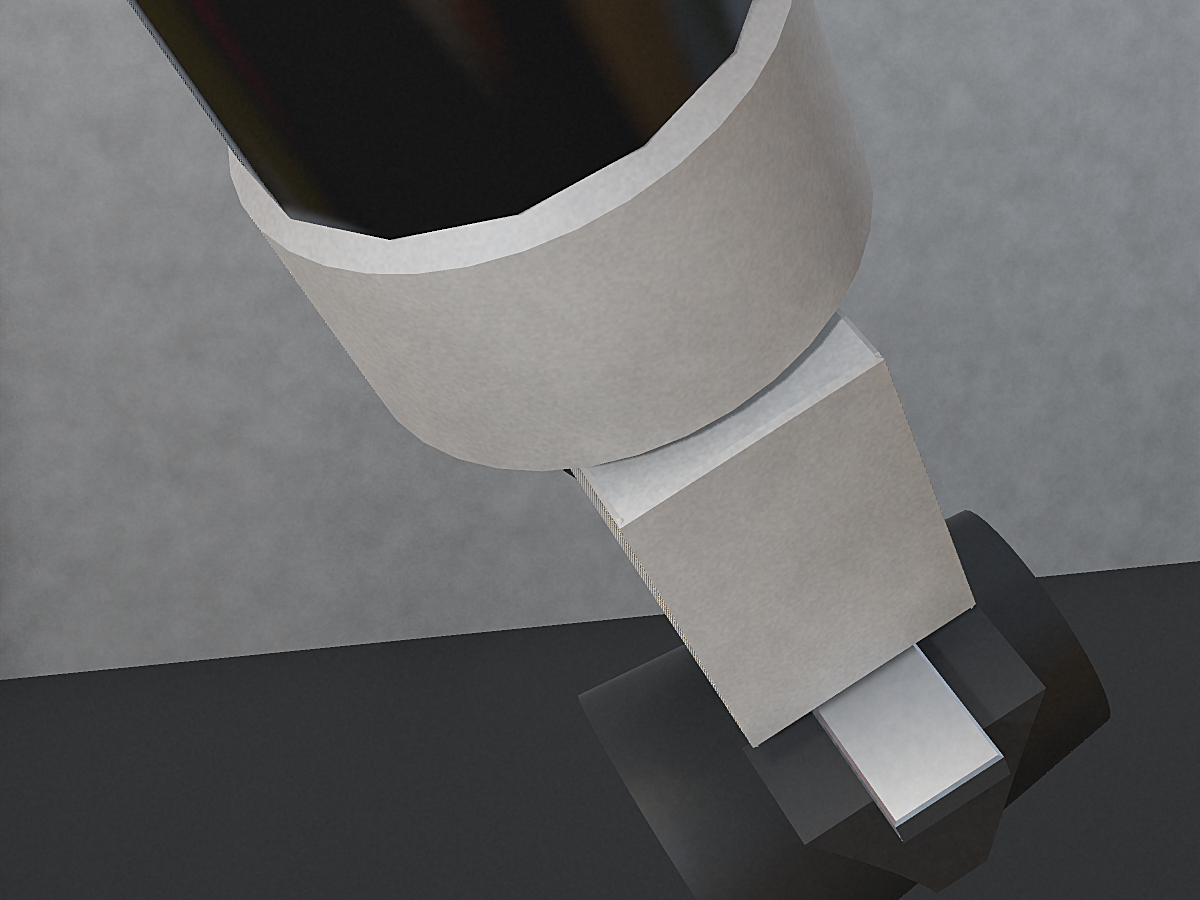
Q1. Say the depth of point <857, 287>. (in centimetres)
A1. 297 cm

Q2. Depth to point <357, 482>, please. (in centimetres)
A2. 285 cm

Q3. Tell me the distance between the camera and point <395, 321>. (in centimetres)
A3. 21 cm

Q4. Tell me how far into the scene point <649, 617> sits, measured from the camera. (in centimetres)
A4. 307 cm

